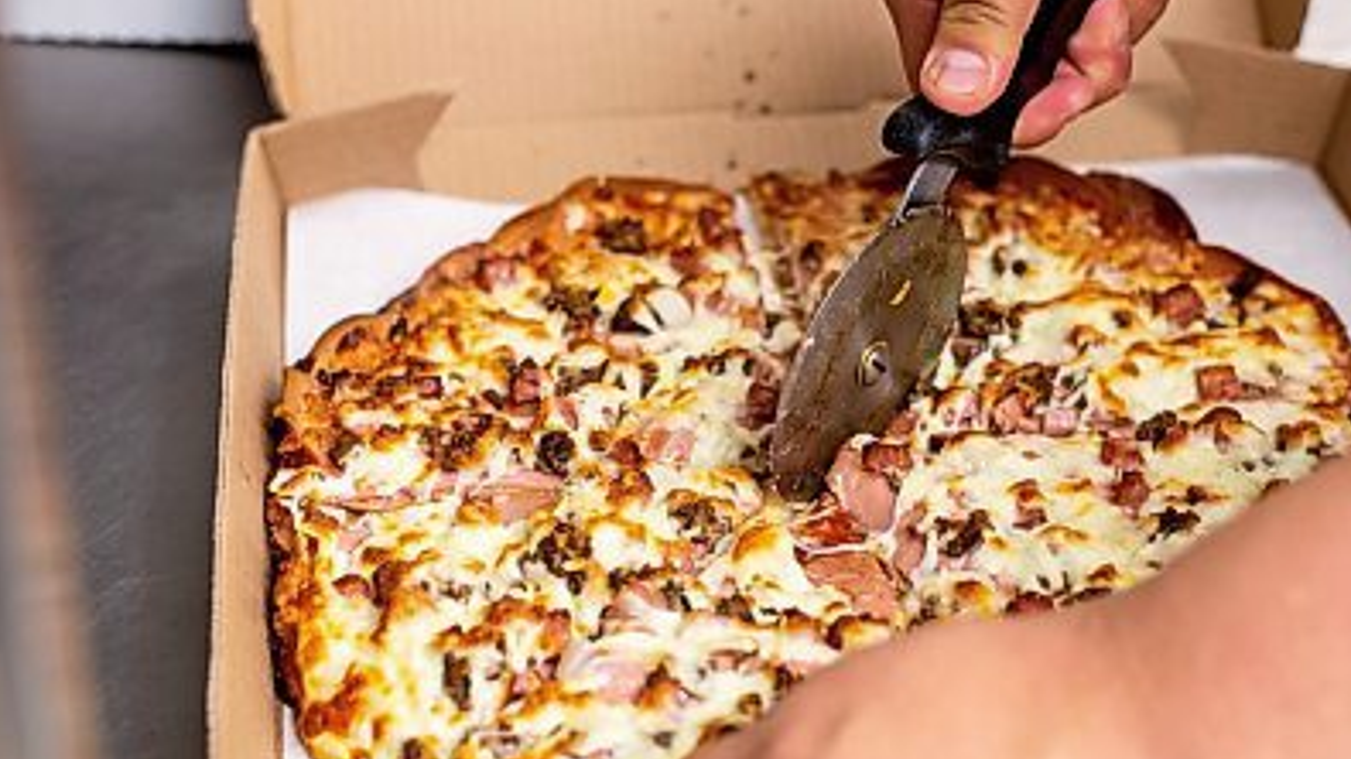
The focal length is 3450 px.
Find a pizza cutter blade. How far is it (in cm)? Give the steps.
Location: (873, 336)
Endpoints: (781, 494), (955, 169)
Size in the image = √((955 - 781)² + (494 - 169)²) = 369 px
Real size ≈ 10.5 cm
Distance = focal length × real size / size in the image = 3450 × 10.5 / 369 = 98.2 cm
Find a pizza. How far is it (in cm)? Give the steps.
Location: (658, 528)
Endpoints: (278, 610), (1325, 312)
Size in the image = √((1325 - 278)² + (610 - 312)²) = 1089 px
Real size ≈ 30.6 cm
Distance = focal length × real size / size in the image = 3450 × 30.6 / 1089 = 96.9 cm
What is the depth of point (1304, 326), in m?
1.035
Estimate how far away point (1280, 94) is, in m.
1.121
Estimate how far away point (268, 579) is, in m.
0.930
